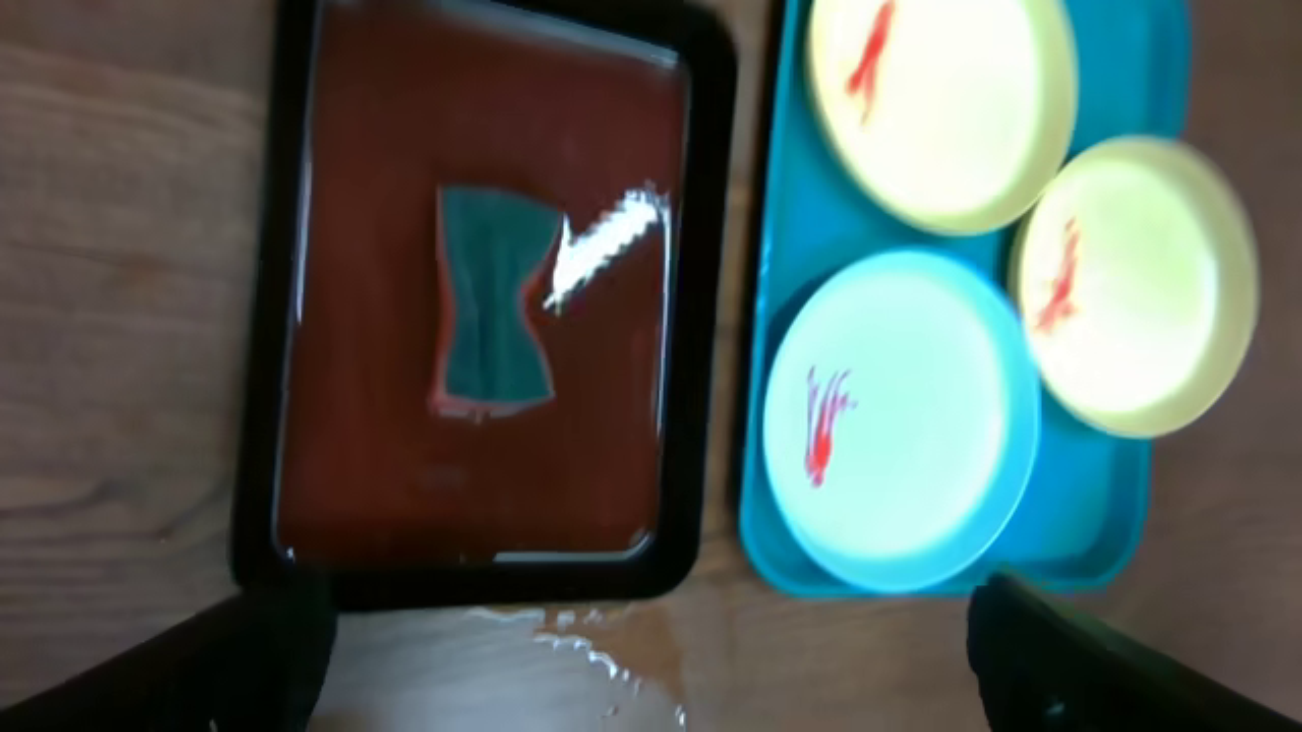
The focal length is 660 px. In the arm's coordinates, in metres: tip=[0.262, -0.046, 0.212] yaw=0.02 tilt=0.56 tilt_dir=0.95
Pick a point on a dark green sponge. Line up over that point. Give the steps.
Dark green sponge: pixel (493, 295)
Spot straight below the gripper: (483, 432)
Error right in the image ≈ 0.002 m
Error up in the image ≈ 0.061 m
Image right, in the arm's axes = (cos(yaw), sin(yaw)) = (cos(0.02), sin(0.02)) = (1.000, 0.020)
Image up, in the arm's axes = (-sin(yaw), cos(yaw)) = (-0.020, 1.000)
Move = error right · image right + error up · image up = 0.002 · (1.000, 0.020) + 0.061 · (-0.020, 1.000) = (0.001, 0.061) m
Target = tip + move = (0.262, -0.046) + (0.001, 0.061) = (0.263, 0.015) m
Distance to move = √(0.001² + 0.061²) = 0.061 m
Lined up to begin with (within 0.02 m)? 0.061 ≥ 0.02, so no
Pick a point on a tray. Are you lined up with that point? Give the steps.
Tray: pixel (763, 519)
Spot straight below the gripper: (483, 432)
Error right in the image ≈ 0.144 m
Error up in the image ≈ -0.050 m
Image right, in the arm's axes = (cos(yaw), sin(yaw)) = (cos(0.02), sin(0.02)) = (1.000, 0.020)
Image up, in the arm's axes = (-sin(yaw), cos(yaw)) = (-0.020, 1.000)
Move = error right · image right + error up · image up = 0.144 · (1.000, 0.020) + (-0.050) · (-0.020, 1.000) = (0.145, -0.047) m
Target = tip + move = (0.262, -0.046) + (0.145, -0.047) = (0.407, -0.093) m
Distance to move = √(0.145² + (-0.047)²) = 0.152 m
Lined up (within 0.02 m)? 0.152 ≥ 0.02, so no
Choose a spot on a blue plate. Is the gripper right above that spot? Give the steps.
Blue plate: pixel (896, 421)
Spot straight below the gripper: (483, 432)
Error right in the image ≈ 0.229 m
Error up in the image ≈ -0.001 m
Image right, in the arm's axes = (cos(yaw), sin(yaw)) = (cos(0.02), sin(0.02)) = (1.000, 0.020)
Image up, in the arm's axes = (-sin(yaw), cos(yaw)) = (-0.020, 1.000)
Move = error right · image right + error up · image up = 0.229 · (1.000, 0.020) + (-0.001) · (-0.020, 1.000) = (0.229, 0.004) m
Target = tip + move = (0.262, -0.046) + (0.229, 0.004) = (0.491, -0.042) m
Distance to move = √(0.229² + 0.004²) = 0.229 m
Lined up (within 0.02 m)? 0.229 ≥ 0.02, so no
